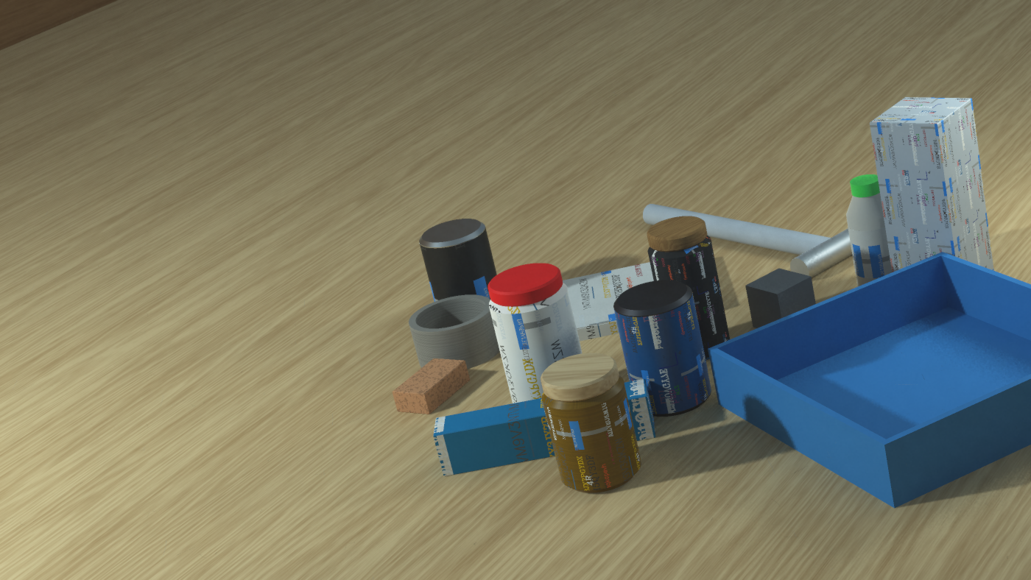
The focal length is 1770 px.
the jar located at column 692, row 268 to the block located at column 778, row 296 straight line: 0.3 ft.
depth to the bin located at column 892, row 377: 5.3 ft.
the box located at column 931, row 181 to the bin located at column 892, row 377 dist: 0.7 ft.
